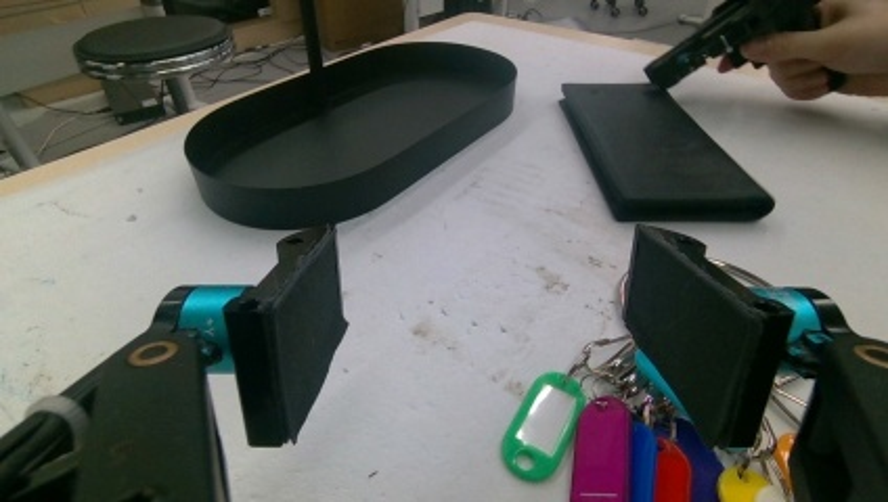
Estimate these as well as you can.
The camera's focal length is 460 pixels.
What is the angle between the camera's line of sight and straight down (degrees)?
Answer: ~49°.
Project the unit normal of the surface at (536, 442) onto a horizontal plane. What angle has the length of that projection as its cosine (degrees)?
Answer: ~88°.
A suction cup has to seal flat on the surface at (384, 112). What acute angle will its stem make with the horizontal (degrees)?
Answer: ~90°.
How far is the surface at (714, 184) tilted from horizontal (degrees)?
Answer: ~0°.
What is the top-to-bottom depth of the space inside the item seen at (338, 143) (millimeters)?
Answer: ~29 mm.
